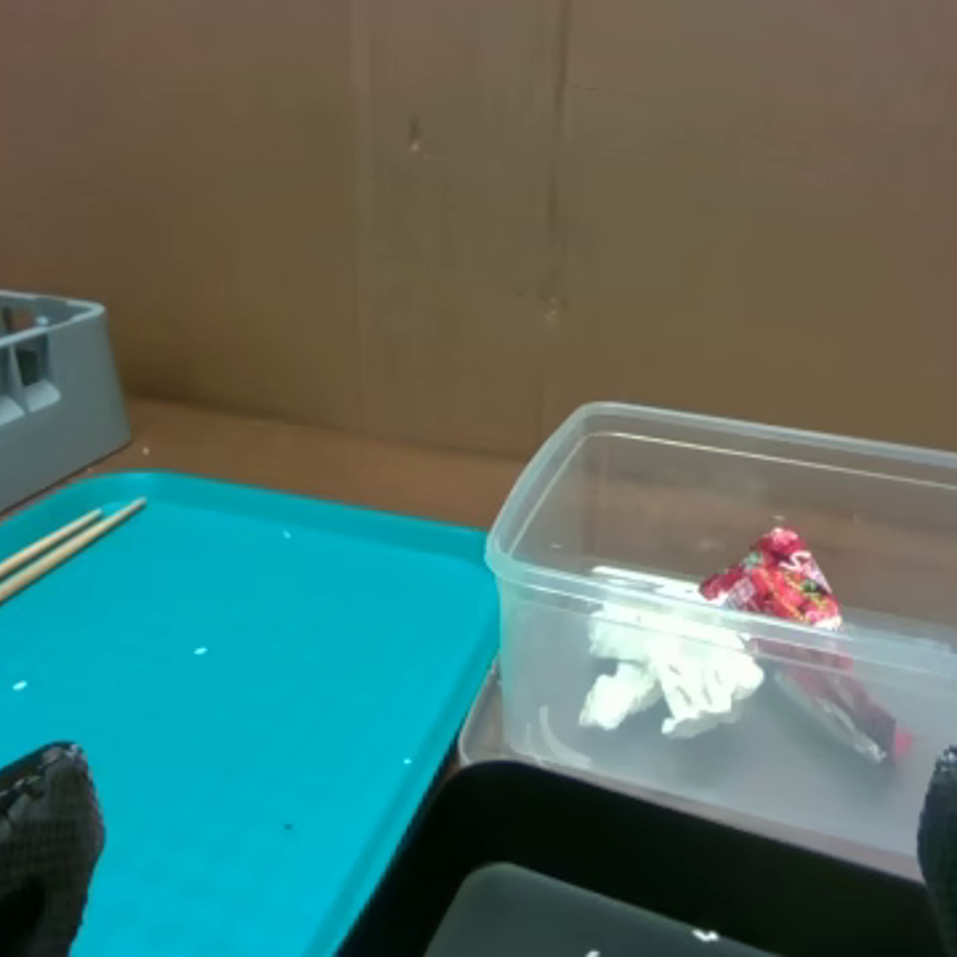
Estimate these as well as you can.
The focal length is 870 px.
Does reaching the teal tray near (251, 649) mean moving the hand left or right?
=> Left.
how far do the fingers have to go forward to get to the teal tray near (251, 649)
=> Roughly 273 mm.
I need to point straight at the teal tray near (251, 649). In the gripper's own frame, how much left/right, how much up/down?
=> Left: 126 mm; down: 180 mm.
